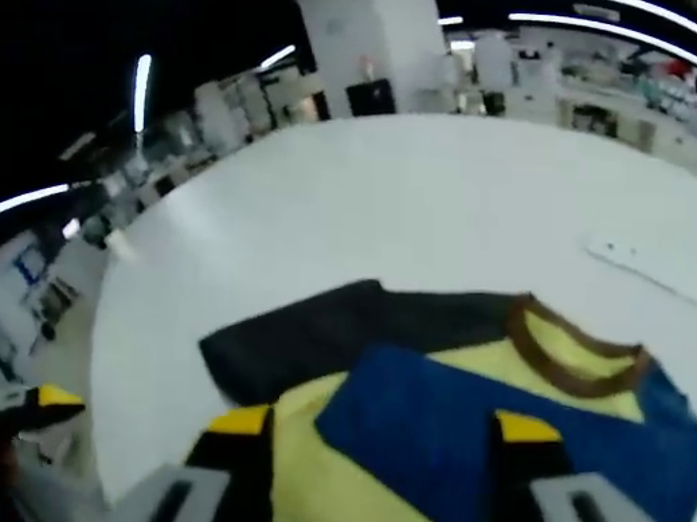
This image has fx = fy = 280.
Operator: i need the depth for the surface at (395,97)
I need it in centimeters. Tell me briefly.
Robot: The surface at (395,97) sits about 219.0 cm away.
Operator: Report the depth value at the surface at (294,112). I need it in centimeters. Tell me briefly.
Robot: Maybe 504.4 cm.
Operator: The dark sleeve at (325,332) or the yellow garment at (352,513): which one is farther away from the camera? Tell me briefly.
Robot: It would be the dark sleeve.
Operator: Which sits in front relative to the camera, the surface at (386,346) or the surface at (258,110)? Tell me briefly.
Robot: The surface at (386,346) is nearer.
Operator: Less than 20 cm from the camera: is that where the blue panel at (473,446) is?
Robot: Yes
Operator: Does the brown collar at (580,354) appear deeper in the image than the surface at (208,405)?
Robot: No
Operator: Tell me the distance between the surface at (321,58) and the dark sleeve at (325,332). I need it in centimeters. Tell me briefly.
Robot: That's roughly 309.7 cm.
